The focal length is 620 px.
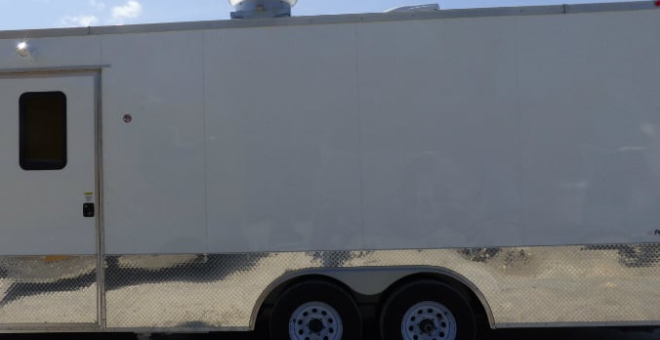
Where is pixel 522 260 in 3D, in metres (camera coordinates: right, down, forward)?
(1.45, 0.68, 4.80)

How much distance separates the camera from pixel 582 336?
6.06m

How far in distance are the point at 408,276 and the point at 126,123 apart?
2511mm

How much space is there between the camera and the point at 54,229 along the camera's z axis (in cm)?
479

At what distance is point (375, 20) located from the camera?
4.88 m

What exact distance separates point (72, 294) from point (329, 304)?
6.60 ft

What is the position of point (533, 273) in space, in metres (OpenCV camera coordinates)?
(1.52, 0.77, 4.80)

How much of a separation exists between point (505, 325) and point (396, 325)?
0.82 m

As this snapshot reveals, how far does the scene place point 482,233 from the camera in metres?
4.80

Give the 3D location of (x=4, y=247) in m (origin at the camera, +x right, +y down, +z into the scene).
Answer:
(-2.58, 0.62, 4.79)

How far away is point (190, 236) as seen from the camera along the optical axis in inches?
188

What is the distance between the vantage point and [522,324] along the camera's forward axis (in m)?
4.85

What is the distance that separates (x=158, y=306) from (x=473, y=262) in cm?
244

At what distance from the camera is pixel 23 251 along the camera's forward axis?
479cm

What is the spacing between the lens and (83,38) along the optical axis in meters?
4.87

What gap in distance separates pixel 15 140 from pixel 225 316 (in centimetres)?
219

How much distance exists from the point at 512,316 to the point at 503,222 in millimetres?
719

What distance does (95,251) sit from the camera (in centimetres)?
478
